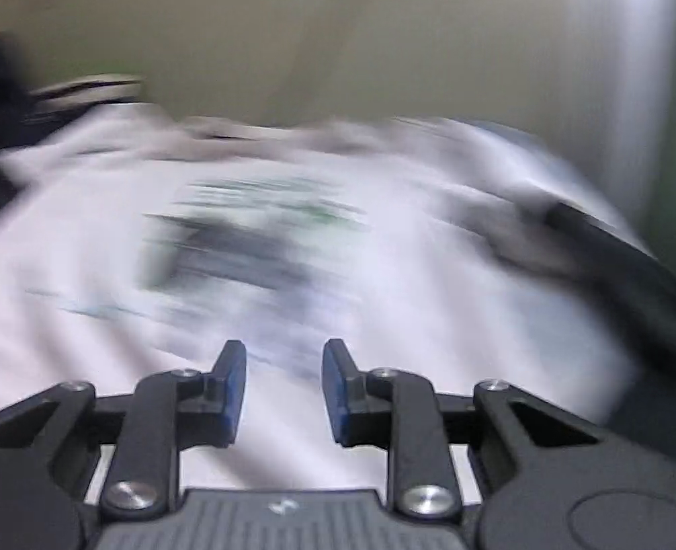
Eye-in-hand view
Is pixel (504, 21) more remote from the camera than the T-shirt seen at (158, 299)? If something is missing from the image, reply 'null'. yes
